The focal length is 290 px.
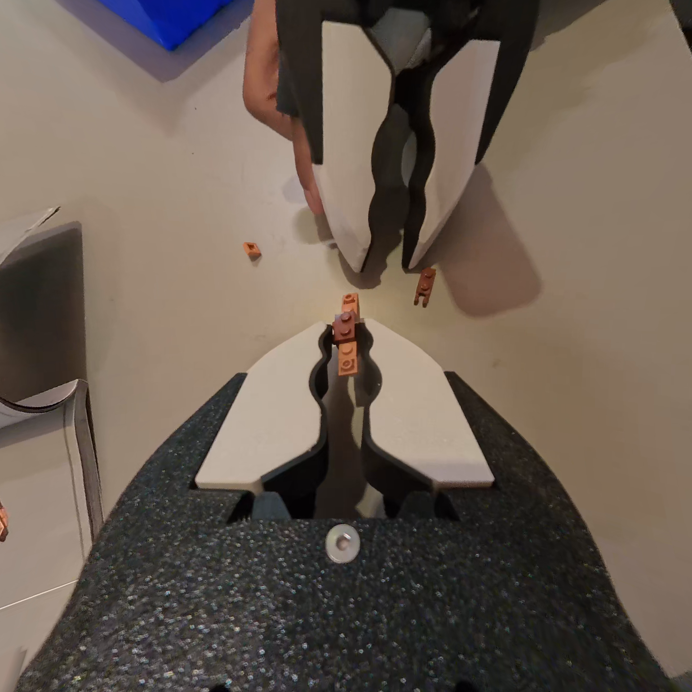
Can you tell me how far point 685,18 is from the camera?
0.287 metres

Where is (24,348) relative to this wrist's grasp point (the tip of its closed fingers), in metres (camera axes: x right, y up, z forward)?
(-0.205, -0.011, 0.041)

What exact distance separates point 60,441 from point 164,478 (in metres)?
0.152

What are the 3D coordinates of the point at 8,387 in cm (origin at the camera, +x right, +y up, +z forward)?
(-20.9, -2.6, 18.0)

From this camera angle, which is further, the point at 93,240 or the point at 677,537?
the point at 93,240

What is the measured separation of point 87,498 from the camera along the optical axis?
0.503ft

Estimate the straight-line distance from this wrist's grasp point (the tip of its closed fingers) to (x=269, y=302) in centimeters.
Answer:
5.8

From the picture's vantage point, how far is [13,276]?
7.87 inches

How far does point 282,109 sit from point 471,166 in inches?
3.51

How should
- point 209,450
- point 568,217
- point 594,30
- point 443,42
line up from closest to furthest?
point 209,450
point 443,42
point 568,217
point 594,30

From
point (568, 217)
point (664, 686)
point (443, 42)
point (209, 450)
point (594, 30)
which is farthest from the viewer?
point (594, 30)

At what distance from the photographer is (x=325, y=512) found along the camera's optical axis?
0.145 meters

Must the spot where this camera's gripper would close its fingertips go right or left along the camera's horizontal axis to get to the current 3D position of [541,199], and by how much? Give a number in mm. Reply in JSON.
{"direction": "right", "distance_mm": 116}

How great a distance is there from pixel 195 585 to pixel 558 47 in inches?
12.88

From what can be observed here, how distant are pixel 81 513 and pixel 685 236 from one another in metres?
0.353

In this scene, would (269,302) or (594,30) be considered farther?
(594,30)

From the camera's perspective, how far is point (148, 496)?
6.0 cm

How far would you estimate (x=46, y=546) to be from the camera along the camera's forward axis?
150mm

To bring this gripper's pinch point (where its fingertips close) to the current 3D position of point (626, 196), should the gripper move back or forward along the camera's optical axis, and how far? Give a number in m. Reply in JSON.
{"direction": "forward", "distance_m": 0.022}

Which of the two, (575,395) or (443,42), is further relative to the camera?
(575,395)

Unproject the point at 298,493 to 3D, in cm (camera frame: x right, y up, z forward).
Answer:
(-1.2, -3.7, 7.3)

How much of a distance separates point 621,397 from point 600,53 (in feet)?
0.739

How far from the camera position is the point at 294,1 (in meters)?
0.093

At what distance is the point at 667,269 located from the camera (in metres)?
0.154

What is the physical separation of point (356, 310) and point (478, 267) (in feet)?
0.266

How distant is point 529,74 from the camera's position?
19.3cm

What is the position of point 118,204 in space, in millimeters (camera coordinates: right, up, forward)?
(-161, 101, 206)
